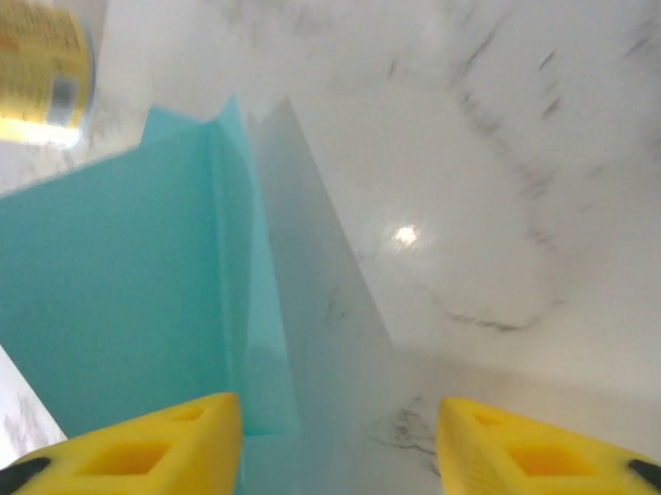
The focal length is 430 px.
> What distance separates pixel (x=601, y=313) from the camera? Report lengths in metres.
0.085 m
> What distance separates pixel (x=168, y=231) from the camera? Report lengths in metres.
0.149 m
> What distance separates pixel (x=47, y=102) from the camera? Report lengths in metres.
0.221 m
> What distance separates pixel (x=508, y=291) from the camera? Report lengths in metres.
0.097 m
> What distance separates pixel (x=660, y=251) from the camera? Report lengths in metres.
0.079 m
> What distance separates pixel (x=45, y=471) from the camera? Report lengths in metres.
0.061 m
